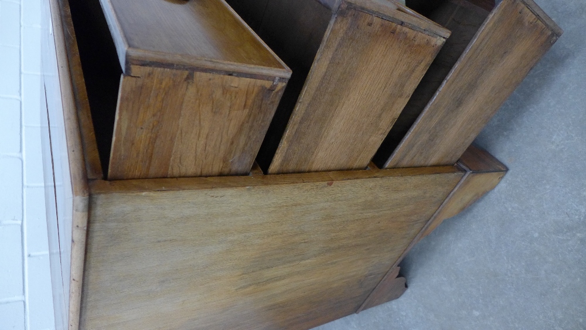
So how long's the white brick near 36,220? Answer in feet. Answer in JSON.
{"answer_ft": 0.7}
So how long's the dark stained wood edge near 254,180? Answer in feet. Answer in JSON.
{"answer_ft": 1.9}
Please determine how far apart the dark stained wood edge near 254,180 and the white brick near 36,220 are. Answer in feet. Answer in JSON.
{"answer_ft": 4.0}
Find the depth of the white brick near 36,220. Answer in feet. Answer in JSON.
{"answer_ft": 5.7}
